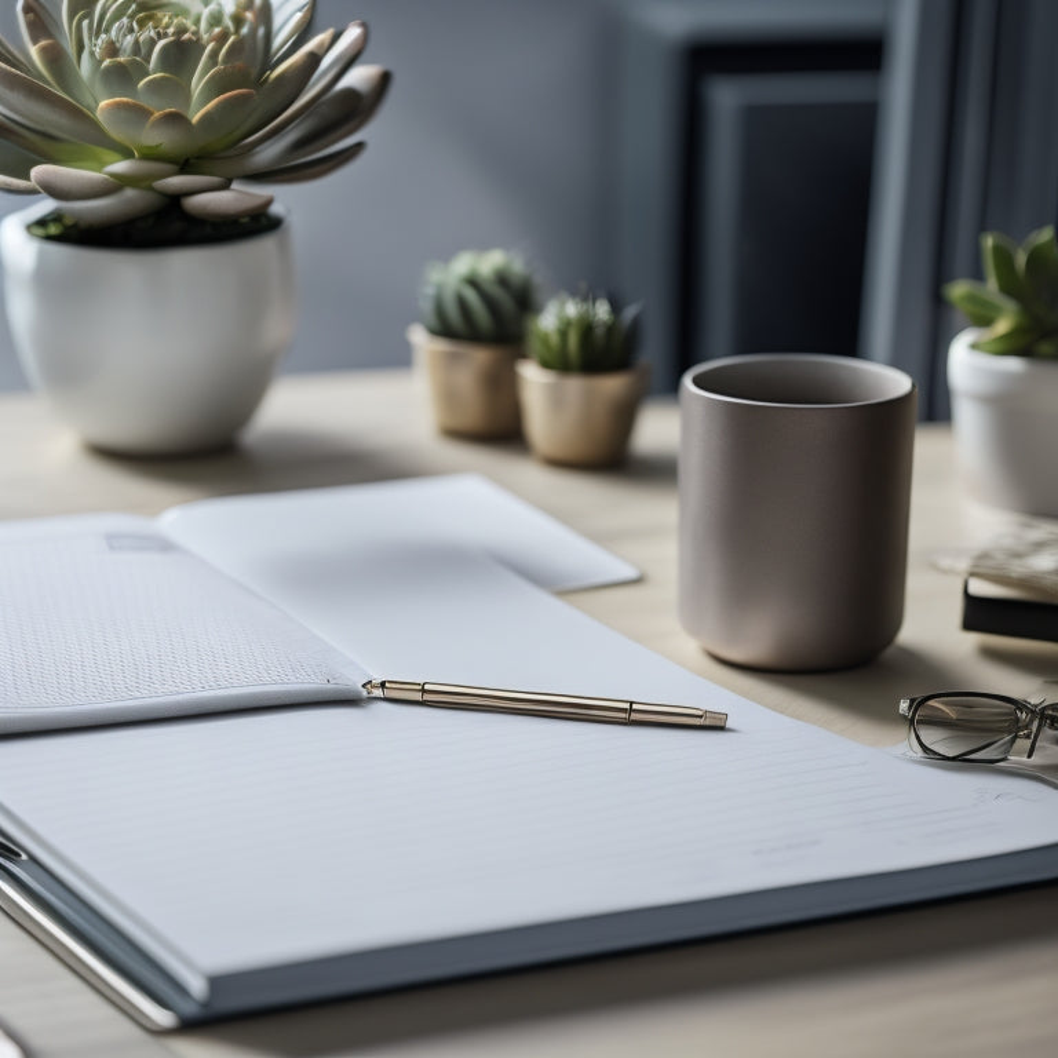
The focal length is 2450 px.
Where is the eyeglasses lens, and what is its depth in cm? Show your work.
Location: (967, 728)
Edges: (915, 725), (1017, 730)
Apparent size = √((1017 - 915)² + (730 - 725)²) = 102 px
Actual size ≈ 3.4 cm
Distance from the camera = focal length × actual size / apparent size = 2450 × 3.4 / 102 = 81.7 cm
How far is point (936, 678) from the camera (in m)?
0.89
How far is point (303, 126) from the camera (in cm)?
106.0
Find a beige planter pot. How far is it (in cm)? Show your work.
Location: (579, 412)
Edges: (522, 412), (634, 413)
Apparent size = √((634 - 522)² + (413 - 412)²) = 112 px
Actual size ≈ 5.2 cm
Distance from the camera = focal length × actual size / apparent size = 2450 × 5.2 / 112 = 113.8 cm
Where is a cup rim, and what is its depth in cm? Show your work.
Location: (796, 358)
Edges: (681, 378), (915, 383)
Apparent size = √((915 - 681)² + (383 - 378)²) = 234 px
Actual size ≈ 8.6 cm
Distance from the camera = focal length × actual size / apparent size = 2450 × 8.6 / 234 = 90.0 cm
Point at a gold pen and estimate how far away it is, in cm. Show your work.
Location: (543, 704)
Edges: (364, 688), (725, 721)
Apparent size = √((725 - 364)² + (721 - 688)²) = 363 px
Actual size ≈ 12.2 cm
Distance from the camera = focal length × actual size / apparent size = 2450 × 12.2 / 363 = 82.3 cm
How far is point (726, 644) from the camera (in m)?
0.89
